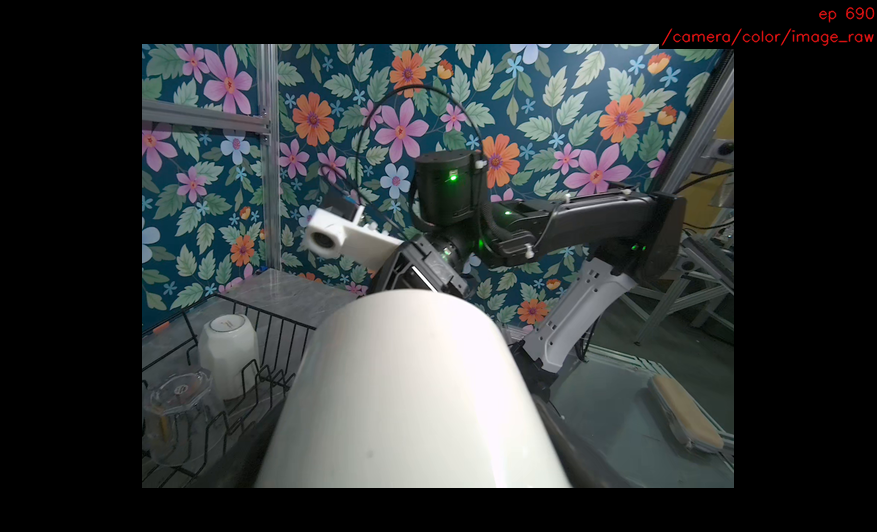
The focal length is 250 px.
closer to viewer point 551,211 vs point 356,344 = point 356,344
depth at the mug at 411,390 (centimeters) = 5.5
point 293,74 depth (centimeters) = 61.0
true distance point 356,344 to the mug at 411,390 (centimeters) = 2.0
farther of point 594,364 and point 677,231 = point 594,364
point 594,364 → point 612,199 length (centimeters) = 59.6
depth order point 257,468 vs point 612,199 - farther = point 612,199
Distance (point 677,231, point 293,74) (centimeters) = 85.1
